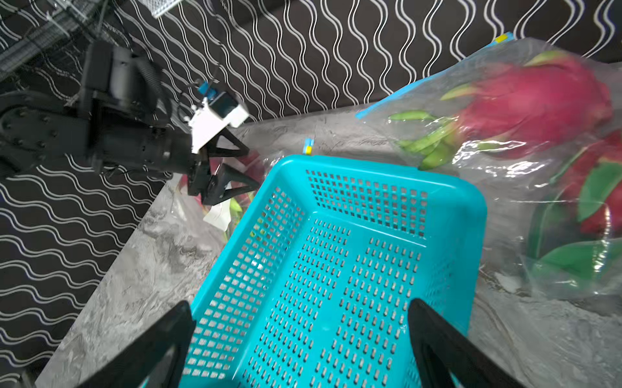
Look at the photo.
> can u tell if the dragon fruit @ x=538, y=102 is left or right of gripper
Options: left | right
right
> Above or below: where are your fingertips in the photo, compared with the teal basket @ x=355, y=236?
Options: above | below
below
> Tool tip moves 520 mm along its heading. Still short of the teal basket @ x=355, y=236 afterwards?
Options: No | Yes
No
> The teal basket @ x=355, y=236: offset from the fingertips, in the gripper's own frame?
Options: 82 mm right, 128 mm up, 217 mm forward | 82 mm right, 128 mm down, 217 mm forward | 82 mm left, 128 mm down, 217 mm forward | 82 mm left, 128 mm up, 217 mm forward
82 mm right, 128 mm down, 217 mm forward
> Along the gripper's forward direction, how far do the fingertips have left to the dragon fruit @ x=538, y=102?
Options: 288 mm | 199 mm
199 mm
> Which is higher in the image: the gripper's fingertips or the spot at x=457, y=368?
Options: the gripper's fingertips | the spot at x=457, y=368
the gripper's fingertips
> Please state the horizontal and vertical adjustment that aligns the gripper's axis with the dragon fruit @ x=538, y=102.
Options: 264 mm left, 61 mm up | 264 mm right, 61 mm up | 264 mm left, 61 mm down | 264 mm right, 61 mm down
264 mm right, 61 mm up
